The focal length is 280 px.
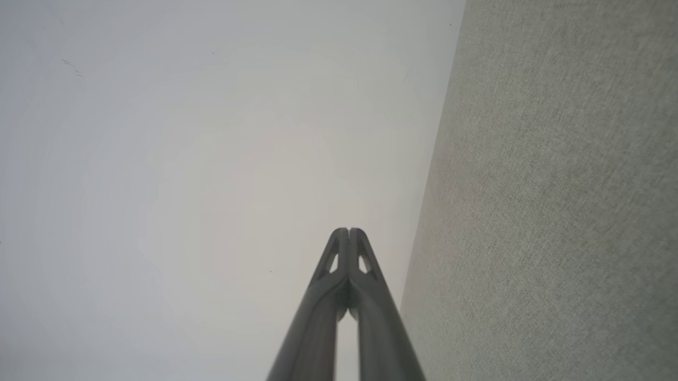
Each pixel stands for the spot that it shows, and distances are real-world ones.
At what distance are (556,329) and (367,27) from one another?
0.48m

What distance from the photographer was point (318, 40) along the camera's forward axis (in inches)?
18.73

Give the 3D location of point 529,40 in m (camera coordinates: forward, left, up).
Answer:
(0.177, -0.125, 0.099)

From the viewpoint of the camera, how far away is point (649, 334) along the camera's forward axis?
104mm

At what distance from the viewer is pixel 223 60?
46.9 centimetres

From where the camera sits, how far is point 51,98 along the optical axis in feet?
1.54

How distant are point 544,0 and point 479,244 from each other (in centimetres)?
17.8

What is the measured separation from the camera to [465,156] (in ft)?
0.86

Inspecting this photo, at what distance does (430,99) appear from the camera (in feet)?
1.72

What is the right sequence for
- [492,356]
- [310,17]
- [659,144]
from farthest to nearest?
1. [310,17]
2. [492,356]
3. [659,144]

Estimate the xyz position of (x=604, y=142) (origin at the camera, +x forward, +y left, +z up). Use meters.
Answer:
(0.125, -0.125, 0.022)

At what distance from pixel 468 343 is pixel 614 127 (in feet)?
0.70

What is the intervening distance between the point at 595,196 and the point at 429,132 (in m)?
0.44

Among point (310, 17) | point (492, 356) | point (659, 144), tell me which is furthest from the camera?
point (310, 17)

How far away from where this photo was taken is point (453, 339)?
283 millimetres

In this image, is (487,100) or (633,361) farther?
(487,100)

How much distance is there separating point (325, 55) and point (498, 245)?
419 millimetres

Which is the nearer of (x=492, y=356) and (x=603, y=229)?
(x=603, y=229)

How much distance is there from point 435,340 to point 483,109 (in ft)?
0.90

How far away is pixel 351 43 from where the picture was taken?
0.48 m

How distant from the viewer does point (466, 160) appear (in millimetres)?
262

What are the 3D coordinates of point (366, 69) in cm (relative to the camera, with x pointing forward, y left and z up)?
(49.9, -4.9, 21.8)

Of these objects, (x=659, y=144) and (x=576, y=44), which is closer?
(x=659, y=144)
